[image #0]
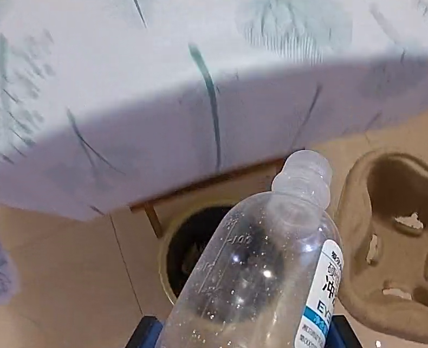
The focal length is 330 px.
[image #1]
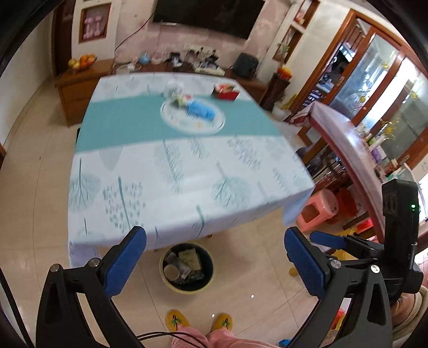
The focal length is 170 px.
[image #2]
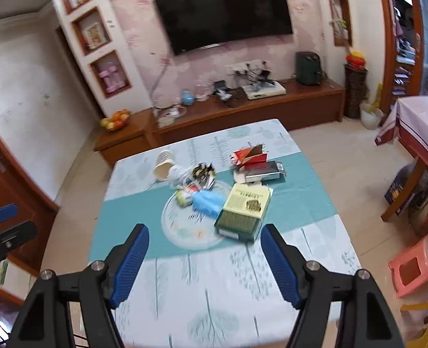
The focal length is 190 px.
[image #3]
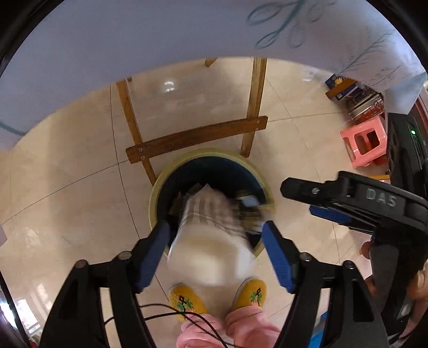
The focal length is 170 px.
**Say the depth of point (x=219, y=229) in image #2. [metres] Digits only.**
0.402

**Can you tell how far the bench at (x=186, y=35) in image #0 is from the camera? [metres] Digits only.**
0.226

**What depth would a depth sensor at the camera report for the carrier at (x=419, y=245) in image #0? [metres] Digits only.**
0.176

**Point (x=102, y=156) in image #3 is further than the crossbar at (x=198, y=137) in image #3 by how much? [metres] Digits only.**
0.082

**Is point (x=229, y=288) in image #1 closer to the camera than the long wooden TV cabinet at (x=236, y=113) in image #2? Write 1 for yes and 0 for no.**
1

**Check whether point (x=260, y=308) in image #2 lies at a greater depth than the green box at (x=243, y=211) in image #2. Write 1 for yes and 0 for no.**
0

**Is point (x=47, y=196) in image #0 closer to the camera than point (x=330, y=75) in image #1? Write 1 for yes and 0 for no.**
1

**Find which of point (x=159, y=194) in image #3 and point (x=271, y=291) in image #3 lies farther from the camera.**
point (x=271, y=291) in image #3

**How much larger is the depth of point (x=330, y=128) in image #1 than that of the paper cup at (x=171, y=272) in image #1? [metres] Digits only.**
0.235

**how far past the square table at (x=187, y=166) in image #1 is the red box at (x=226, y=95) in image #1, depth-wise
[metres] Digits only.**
0.202

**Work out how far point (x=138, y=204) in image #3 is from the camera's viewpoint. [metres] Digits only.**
0.496

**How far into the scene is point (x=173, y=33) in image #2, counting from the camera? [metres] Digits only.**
1.214

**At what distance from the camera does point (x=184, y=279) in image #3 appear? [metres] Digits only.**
0.466

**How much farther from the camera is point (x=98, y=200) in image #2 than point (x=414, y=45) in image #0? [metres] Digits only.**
1.367

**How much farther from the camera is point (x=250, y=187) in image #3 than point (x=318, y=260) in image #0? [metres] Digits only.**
0.249

